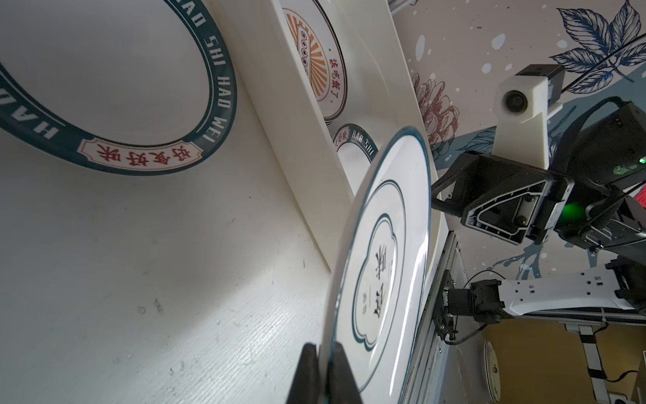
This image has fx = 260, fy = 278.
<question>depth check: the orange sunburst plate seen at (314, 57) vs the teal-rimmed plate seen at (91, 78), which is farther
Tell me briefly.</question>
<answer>I'd go with the orange sunburst plate.</answer>
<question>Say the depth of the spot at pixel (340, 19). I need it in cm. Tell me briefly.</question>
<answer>46.4 cm.</answer>
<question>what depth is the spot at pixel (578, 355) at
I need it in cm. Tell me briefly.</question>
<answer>About 87.5 cm.</answer>
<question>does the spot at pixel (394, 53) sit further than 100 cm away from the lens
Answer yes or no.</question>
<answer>No.</answer>
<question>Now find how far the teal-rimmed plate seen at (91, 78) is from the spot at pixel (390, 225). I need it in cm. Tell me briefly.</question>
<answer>Approximately 21.6 cm.</answer>
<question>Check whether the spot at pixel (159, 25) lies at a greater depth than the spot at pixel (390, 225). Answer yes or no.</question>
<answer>Yes.</answer>
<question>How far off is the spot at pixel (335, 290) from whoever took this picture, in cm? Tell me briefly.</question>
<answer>It's about 8.6 cm away.</answer>
